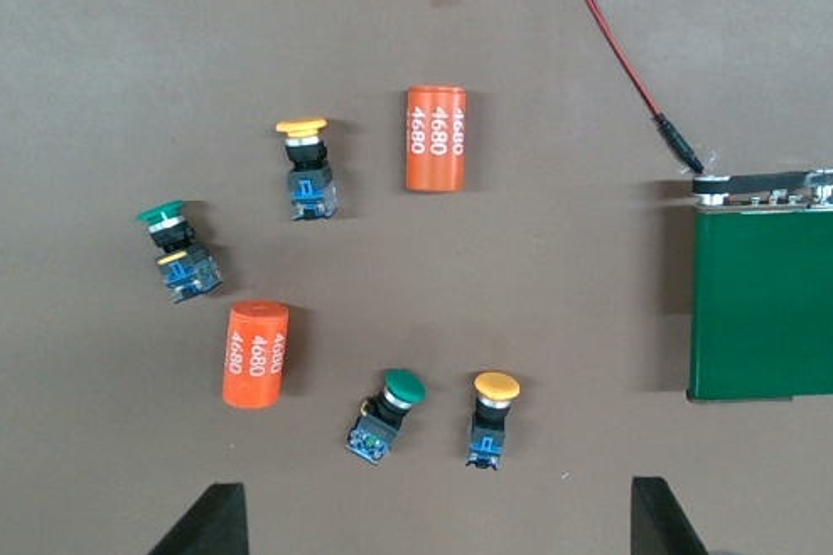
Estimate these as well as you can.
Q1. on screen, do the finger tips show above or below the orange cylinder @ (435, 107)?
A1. Below

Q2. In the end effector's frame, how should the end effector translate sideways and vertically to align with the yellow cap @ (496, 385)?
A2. Right: 0.8 in, down: 3.4 in

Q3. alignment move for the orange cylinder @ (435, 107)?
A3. Left: 1.0 in, up: 5.5 in

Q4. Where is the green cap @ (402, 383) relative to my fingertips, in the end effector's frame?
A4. Left: 2.4 in, down: 3.4 in, forward: 15.1 in

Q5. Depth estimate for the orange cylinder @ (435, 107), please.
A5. 19.3 in

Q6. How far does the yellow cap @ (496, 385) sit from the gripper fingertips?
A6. 15.4 in

